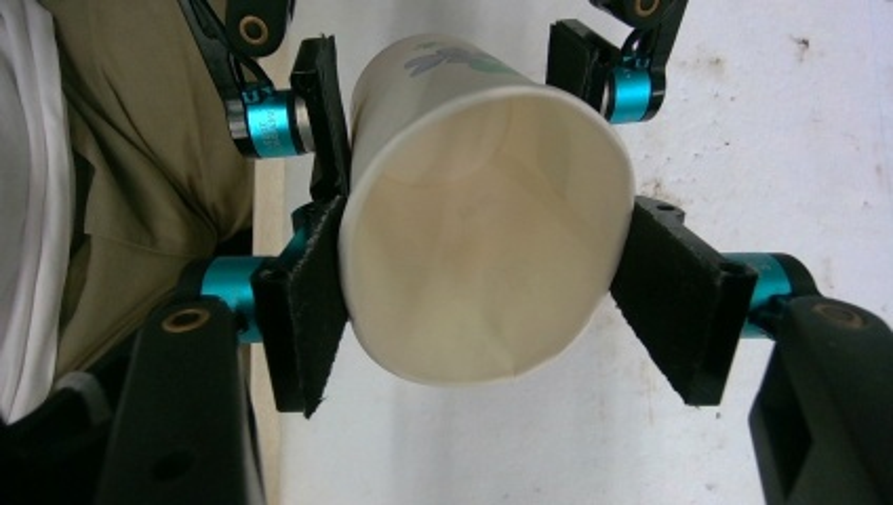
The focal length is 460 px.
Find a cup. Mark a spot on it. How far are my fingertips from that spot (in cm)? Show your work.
Where the fingertips would meet: at (482, 278), depth ≈ 11.2 cm
Cup: at (485, 226), depth ≈ 13.2 cm
Forward = object depth - fingertip depth = 13.2 - 11.2 = 2.0 cm
Right of the fingertips ≈ 0.2 cm
Down from the fingertips ≈ -1.4 cm
Distance = sqrt(forward^2 + right^2 + down^2) = sqrt(2.0^2 + 0.2^2 + (-1.4)^2) = 2.4 cm
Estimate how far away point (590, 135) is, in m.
0.090
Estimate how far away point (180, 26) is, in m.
0.304
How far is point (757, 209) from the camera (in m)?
0.224
